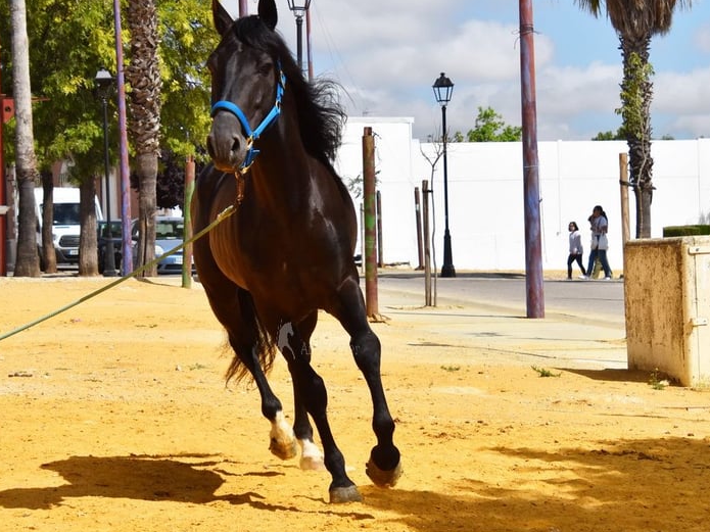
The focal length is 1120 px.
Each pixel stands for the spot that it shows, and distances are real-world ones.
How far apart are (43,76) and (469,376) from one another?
28.4 meters

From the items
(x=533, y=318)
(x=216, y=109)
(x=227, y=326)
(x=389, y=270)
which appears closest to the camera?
(x=216, y=109)

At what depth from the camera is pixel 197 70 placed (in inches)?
1522

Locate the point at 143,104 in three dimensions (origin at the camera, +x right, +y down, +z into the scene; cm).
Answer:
(-552, -421, 2910)

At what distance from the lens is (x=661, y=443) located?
290 inches

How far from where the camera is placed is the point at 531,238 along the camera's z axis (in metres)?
17.4

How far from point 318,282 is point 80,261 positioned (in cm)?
2904

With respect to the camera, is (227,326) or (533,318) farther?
(533,318)

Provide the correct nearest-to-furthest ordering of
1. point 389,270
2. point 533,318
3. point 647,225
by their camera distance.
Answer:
point 533,318, point 647,225, point 389,270

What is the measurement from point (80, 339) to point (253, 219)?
881cm

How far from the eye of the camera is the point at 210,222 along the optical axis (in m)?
7.38

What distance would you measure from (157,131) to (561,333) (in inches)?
667

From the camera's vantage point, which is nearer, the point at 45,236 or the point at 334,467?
the point at 334,467

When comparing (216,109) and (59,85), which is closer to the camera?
(216,109)

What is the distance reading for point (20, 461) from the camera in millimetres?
6980

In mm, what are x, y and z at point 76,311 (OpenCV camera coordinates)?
(-4314, 711, 17279)

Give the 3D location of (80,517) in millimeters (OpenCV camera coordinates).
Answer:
(-1323, 1210, 5387)

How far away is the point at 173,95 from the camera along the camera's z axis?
38.3 metres

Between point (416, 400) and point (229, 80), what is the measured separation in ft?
15.2

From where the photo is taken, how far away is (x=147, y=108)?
29.1 meters

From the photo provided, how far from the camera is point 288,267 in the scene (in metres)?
5.76

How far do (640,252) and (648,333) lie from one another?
2.55 ft

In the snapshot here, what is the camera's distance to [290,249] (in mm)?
5748
